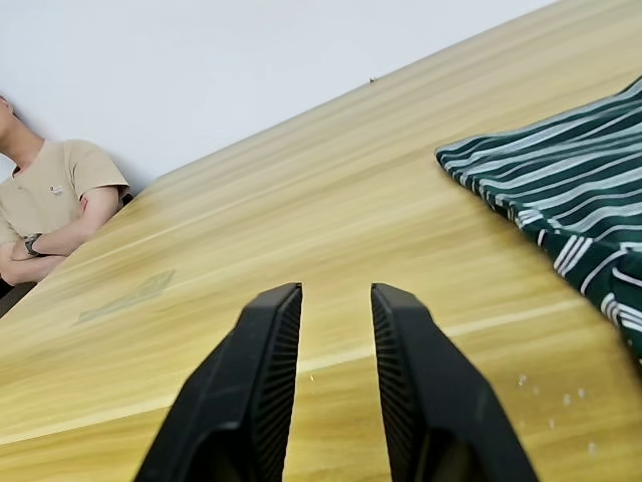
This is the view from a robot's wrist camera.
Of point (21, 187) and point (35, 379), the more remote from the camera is point (21, 187).
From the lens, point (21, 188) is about 32.2 in away.
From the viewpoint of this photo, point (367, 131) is 18.5 in away.
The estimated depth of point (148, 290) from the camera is 13.7 in.
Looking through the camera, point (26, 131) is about 31.8 in away.
